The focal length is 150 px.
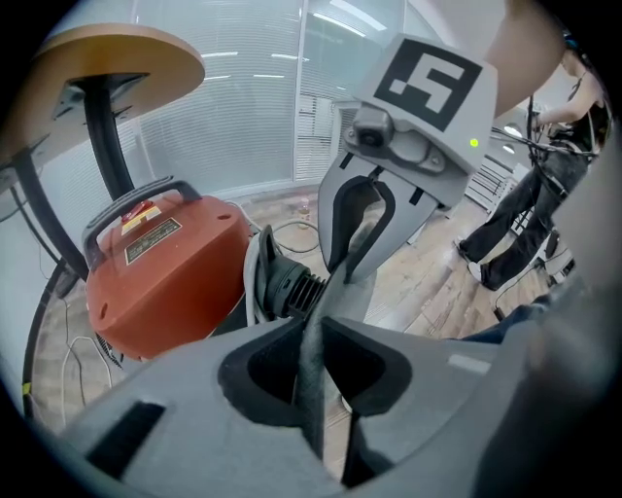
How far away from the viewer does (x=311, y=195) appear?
1170 millimetres

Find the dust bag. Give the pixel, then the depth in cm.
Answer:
(336, 296), 13.1 cm

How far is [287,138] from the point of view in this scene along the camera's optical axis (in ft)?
3.21

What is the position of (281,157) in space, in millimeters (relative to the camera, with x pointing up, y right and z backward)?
(710, -240, -1061)

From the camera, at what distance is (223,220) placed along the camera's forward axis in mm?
116

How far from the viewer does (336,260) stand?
13.6cm

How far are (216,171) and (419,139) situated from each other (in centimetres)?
121.8

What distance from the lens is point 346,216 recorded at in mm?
143

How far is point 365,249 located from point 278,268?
8.1 centimetres

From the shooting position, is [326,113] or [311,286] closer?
[311,286]

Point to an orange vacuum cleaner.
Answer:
[160,267]

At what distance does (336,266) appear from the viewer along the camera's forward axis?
0.443 ft

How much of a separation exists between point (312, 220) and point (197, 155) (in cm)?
91.3

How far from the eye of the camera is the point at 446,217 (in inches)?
46.13

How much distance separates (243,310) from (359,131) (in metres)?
0.17

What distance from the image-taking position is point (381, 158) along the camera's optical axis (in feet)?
0.32

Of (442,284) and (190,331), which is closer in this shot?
(190,331)

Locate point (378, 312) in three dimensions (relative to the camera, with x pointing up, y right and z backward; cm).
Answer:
(-25.6, 25.5, -49.9)

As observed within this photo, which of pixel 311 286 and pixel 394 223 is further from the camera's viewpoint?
pixel 311 286
